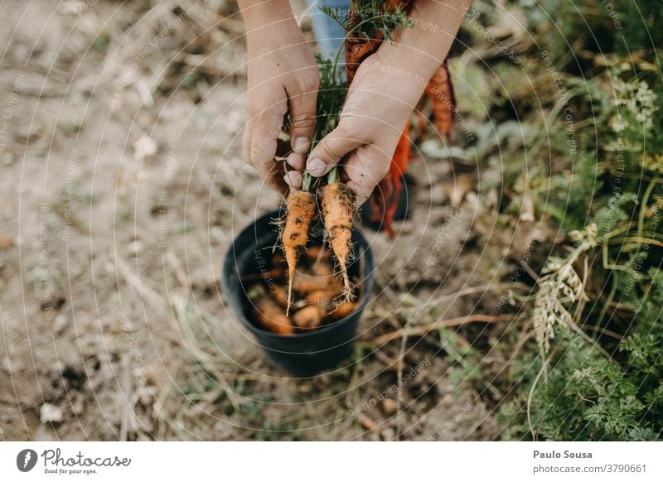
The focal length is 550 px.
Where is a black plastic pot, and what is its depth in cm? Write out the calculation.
Position in the image: (291, 345)
Endpoints: (236, 238), (342, 359)
Apparent span = sqrt((342 - 236)^2 + (359 - 238)^2) = 161 px
Physical span ≈ 24.0 cm
Distance from the camera = focal length * physical span / apparent span = 550 * 24.0 / 161 = 82.0 cm
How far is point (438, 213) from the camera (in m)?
1.021
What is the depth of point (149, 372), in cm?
90.0
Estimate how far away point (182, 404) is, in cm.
88.2
